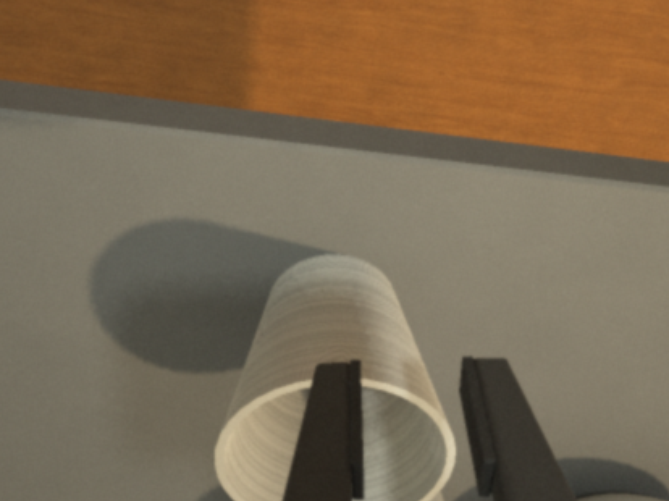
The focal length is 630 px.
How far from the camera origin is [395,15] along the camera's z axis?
1.03m

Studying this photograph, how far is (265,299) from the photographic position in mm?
281

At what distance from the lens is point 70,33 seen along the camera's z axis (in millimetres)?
1041

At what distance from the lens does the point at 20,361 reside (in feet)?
0.98

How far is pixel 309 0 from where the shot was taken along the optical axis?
3.332 ft

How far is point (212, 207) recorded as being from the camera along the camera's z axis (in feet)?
0.83

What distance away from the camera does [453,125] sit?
1.14m

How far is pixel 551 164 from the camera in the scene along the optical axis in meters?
0.26

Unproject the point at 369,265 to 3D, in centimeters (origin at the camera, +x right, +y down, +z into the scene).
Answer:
(1.5, 0.6, 26.8)
